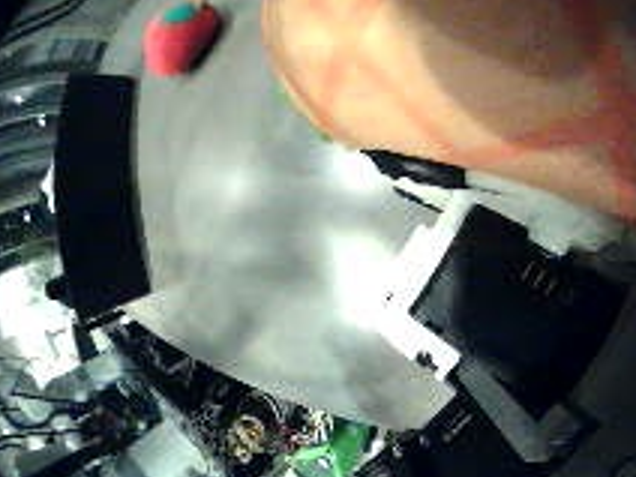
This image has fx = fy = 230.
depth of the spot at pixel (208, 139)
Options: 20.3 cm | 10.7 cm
20.3 cm
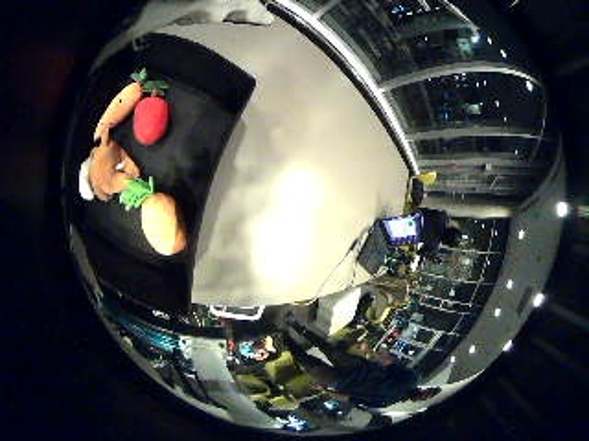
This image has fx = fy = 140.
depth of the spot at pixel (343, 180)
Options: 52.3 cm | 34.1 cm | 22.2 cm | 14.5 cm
52.3 cm
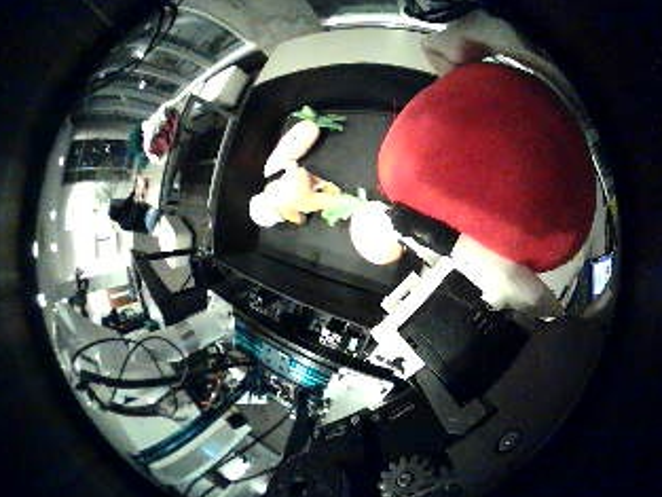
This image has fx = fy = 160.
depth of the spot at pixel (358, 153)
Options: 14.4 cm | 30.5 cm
30.5 cm
